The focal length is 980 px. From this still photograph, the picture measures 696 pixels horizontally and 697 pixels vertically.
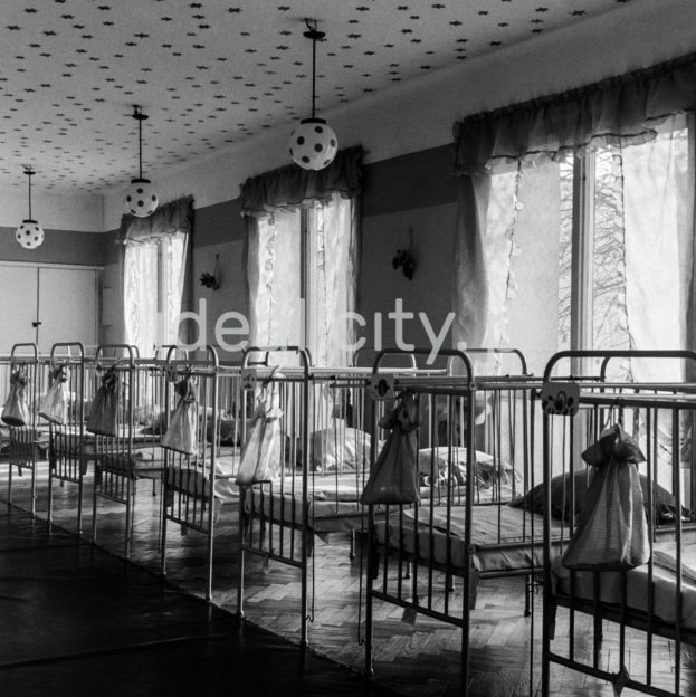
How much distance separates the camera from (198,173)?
29.9 feet

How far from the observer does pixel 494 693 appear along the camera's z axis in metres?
3.29

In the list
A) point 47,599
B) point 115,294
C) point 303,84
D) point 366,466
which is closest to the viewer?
point 47,599

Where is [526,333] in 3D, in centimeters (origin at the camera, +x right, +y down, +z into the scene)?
(102, -9, 559)

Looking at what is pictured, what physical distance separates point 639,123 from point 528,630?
2.48 metres

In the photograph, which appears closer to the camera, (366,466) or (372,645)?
(372,645)

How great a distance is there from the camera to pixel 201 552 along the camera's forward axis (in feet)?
17.8

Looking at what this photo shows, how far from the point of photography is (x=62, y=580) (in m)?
4.71

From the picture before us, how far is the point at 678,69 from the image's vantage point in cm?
461

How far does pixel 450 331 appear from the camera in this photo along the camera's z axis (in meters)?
6.06

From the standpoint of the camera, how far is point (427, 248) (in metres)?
6.32

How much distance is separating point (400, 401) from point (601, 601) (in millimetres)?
972

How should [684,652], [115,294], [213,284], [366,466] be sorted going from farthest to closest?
[115,294]
[213,284]
[366,466]
[684,652]

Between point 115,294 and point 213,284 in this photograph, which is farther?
point 115,294

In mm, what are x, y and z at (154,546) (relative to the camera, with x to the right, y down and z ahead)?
(-1087, 1115, 5534)

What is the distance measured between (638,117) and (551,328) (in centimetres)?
126

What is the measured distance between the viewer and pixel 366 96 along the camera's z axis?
22.2 ft

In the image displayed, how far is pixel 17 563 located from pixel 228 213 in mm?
4295

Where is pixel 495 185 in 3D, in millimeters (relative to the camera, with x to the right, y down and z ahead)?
(868, -957, 5755)

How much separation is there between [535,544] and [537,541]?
0.03 m

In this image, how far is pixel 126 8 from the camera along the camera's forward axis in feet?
16.6

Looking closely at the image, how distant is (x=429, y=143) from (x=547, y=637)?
4066 mm

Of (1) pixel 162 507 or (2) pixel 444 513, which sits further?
(1) pixel 162 507
